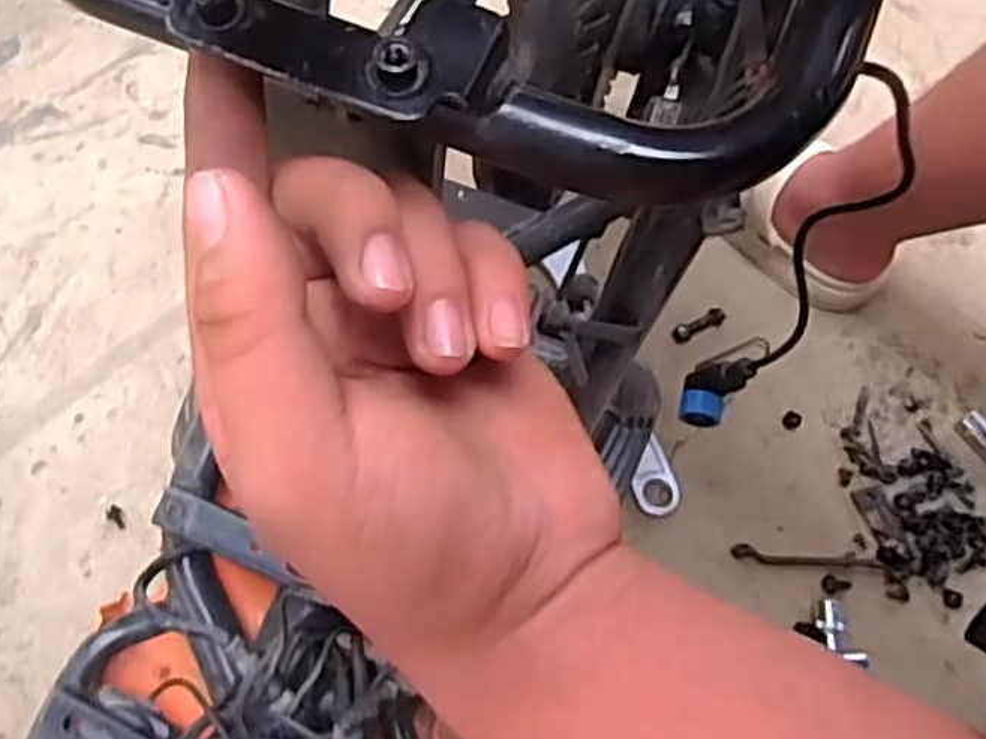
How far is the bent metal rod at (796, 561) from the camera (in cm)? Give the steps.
Edge pixels: (729, 551), (882, 567)
Physical size ≈ 13.0 cm
Size in pixels = √((882 − 729)² + (567 − 551)²) = 154 px
Focal length ≈ 900 px
Depth = focal length × physical size ÷ size in pixels = 900 × 13.0 ÷ 154 = 76.0 cm
